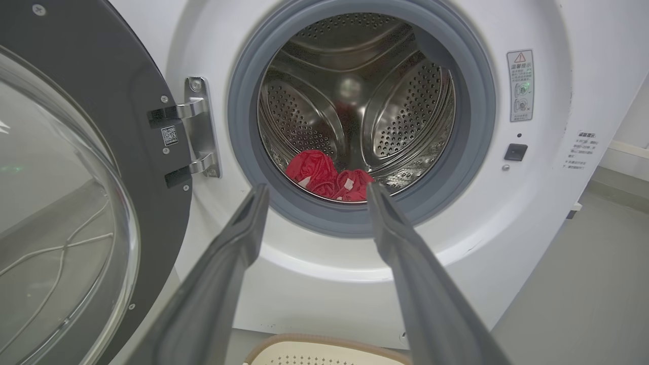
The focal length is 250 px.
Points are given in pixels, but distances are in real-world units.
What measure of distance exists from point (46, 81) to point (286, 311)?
0.490m

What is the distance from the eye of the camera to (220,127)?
13.63 inches

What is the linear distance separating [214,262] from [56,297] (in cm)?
29.6

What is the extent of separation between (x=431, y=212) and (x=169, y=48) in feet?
1.327

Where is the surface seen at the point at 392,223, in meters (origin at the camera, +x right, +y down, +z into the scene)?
(0.023, 0.016, 0.084)

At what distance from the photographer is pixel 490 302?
0.431 m

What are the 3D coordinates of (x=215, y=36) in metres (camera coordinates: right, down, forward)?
(-0.126, -0.165, 0.292)

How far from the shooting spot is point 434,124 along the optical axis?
695 mm

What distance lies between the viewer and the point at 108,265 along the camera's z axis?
245mm

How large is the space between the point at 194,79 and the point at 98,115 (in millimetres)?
122

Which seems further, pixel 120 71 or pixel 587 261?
pixel 587 261

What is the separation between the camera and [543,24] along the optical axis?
0.804 ft

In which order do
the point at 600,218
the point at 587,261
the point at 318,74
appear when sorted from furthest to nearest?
the point at 600,218 → the point at 587,261 → the point at 318,74

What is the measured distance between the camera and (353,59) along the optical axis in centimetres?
62.9

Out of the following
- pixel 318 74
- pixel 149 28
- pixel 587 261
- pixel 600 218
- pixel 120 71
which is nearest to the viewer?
pixel 120 71

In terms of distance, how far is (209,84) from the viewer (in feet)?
1.048

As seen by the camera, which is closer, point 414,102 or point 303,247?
point 303,247

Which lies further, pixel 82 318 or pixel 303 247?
pixel 303 247

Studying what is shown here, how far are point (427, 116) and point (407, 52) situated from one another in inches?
7.19

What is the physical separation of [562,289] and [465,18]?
85.8 cm

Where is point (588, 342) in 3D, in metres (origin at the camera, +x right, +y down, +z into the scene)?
(0.644, 0.404, 0.558)

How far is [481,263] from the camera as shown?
387 millimetres

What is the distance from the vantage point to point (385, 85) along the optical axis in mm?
659
